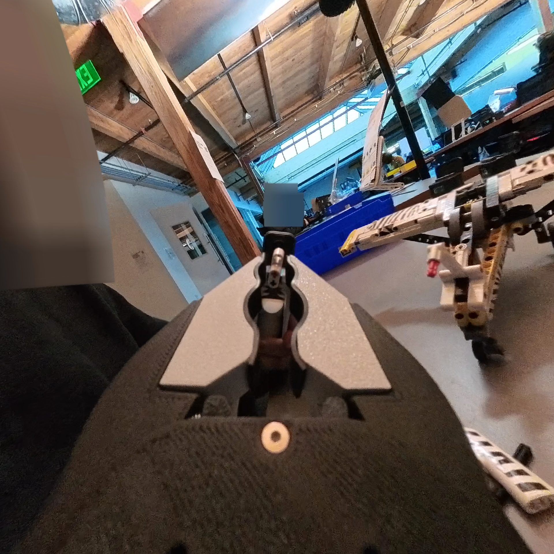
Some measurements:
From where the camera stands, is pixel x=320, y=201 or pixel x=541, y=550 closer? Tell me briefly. Closer: pixel x=541, y=550
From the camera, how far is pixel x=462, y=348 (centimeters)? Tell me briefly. Maybe 18.7 cm.
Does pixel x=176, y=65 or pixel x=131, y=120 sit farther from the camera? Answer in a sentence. The farther one is pixel x=131, y=120.
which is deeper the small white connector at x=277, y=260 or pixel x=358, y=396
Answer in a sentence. My answer is the small white connector at x=277, y=260.
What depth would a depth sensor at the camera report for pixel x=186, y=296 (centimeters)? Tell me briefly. Depth: 428.0 cm.
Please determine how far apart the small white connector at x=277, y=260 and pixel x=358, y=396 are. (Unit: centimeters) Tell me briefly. Close to 11.4 cm.
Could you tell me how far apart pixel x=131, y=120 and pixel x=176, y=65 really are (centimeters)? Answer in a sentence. I get 224.9 cm.
